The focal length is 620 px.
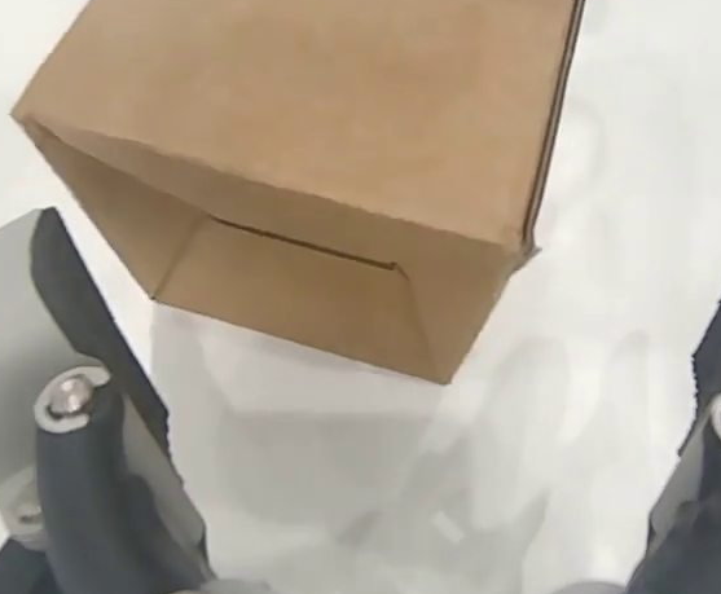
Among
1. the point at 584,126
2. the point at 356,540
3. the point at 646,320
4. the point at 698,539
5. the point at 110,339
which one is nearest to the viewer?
the point at 698,539

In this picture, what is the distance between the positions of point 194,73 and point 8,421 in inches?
2.30

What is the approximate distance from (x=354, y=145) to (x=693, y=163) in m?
0.142

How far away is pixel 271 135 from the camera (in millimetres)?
100

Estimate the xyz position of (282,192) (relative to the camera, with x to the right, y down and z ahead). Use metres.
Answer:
(-0.012, -0.017, 0.098)

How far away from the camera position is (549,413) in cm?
15.8

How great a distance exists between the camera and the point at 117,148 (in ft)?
0.326

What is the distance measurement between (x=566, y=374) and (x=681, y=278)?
0.158 feet

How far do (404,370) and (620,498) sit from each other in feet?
0.202

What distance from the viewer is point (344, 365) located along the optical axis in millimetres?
162

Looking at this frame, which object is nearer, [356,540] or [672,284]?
[356,540]

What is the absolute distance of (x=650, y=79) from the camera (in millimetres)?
202

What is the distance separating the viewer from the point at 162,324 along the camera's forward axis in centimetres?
16.6

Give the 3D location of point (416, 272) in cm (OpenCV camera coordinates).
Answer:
(0.9, -0.4, 10.4)

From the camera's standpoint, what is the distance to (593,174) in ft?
0.611

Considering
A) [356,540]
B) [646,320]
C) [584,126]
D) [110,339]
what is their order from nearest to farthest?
[110,339] < [356,540] < [646,320] < [584,126]

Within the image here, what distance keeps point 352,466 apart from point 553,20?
10.9cm

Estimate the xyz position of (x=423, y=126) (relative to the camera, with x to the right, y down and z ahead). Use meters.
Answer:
(0.011, -0.029, 0.103)

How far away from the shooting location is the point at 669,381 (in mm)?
162

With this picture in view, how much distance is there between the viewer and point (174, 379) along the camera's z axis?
6.32 inches

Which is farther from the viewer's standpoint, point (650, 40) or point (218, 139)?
point (650, 40)

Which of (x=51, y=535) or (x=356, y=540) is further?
(x=356, y=540)
